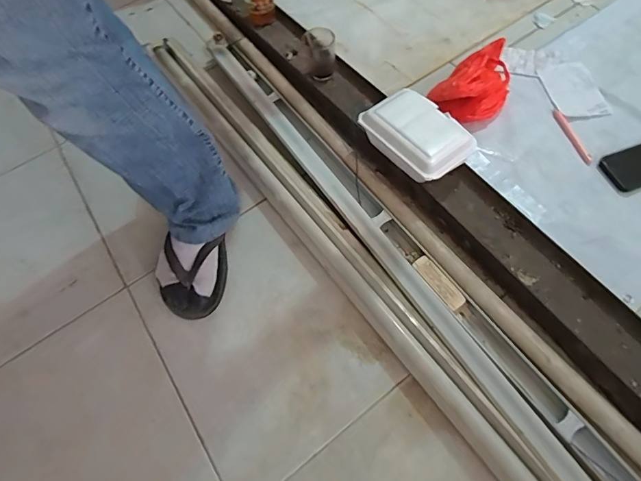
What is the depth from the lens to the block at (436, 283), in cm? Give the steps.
Edges: (418, 258), (462, 307)
True size across the line of sight ≈ 10.6 cm
Size in the image = √((462 − 418)² + (307 − 258)²) = 66 px
Focal length ≈ 420 px
Distance = focal length × true size ÷ size in the image = 420 × 10.6 ÷ 66 = 67.5 cm
